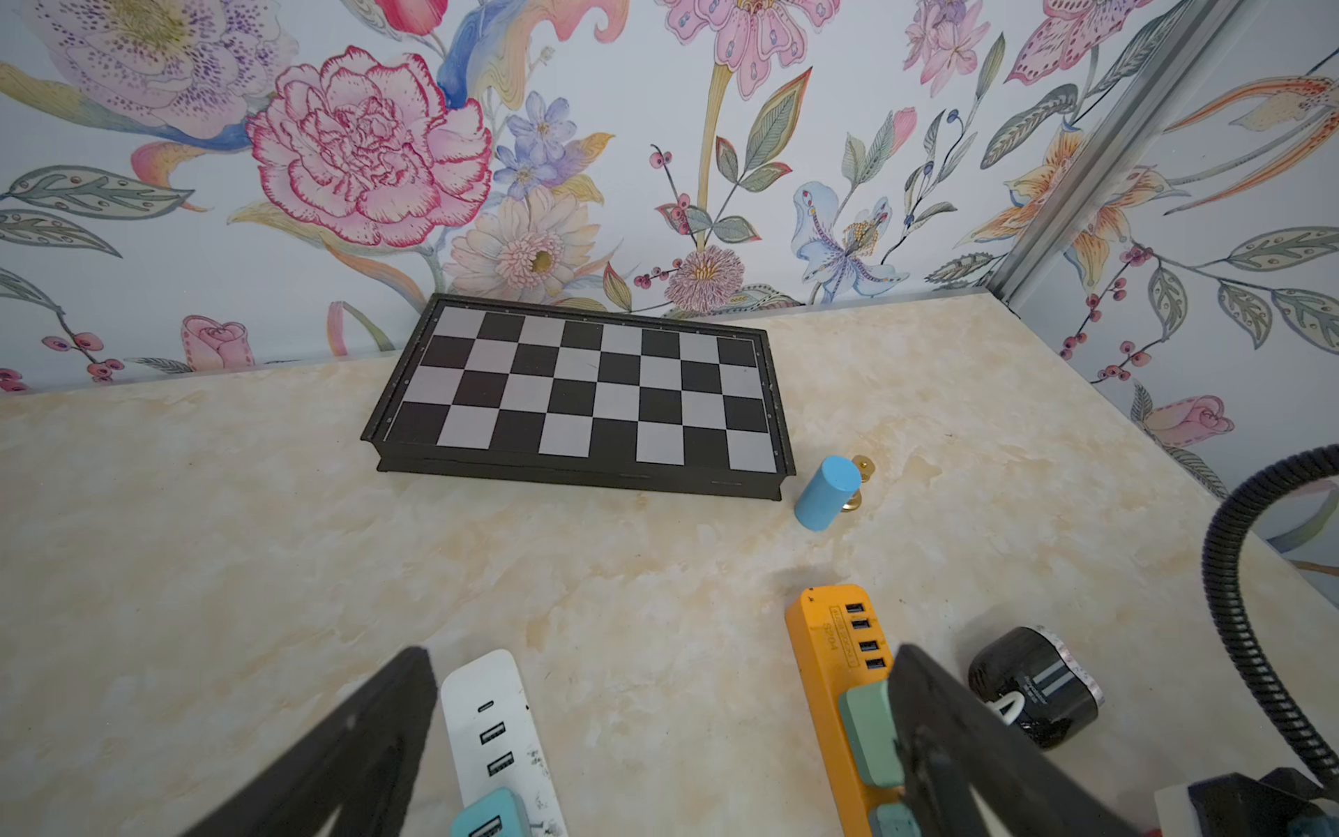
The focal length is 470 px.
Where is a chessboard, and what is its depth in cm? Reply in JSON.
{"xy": [537, 393], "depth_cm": 37.4}
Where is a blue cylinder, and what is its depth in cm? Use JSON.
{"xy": [834, 483], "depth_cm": 33.4}
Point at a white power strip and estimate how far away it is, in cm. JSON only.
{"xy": [485, 707], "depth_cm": 25.1}
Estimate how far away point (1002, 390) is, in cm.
51.4
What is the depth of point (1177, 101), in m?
0.496
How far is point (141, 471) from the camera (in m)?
0.332
